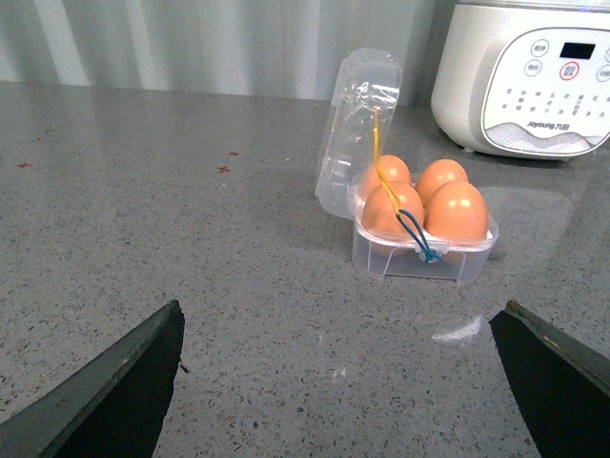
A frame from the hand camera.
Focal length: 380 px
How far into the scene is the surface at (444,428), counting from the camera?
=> 17.7 centimeters
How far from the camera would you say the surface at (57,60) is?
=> 69.7 centimeters
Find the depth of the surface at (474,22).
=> 43.3 centimeters
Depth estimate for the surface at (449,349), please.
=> 21.8 centimeters
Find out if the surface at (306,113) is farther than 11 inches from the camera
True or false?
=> true
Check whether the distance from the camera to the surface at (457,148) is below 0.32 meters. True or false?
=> false
